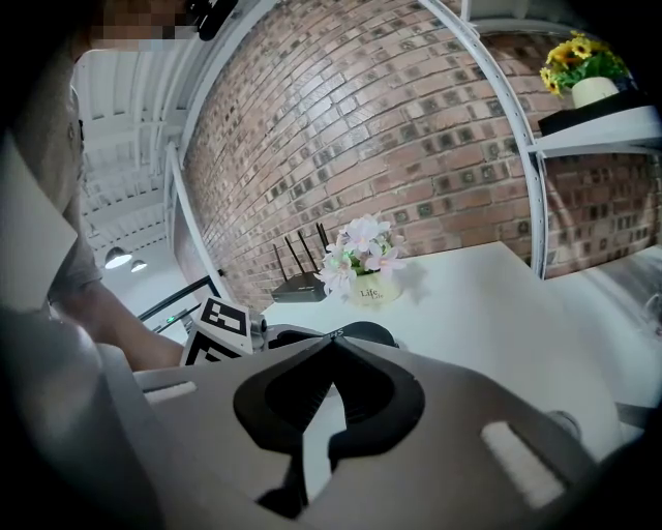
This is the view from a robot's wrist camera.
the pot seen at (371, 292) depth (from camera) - 0.341 m
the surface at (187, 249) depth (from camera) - 2.236 m
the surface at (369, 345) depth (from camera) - 0.091 m
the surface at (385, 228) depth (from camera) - 0.296 m
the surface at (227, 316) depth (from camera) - 0.151 m
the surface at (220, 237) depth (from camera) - 1.247 m
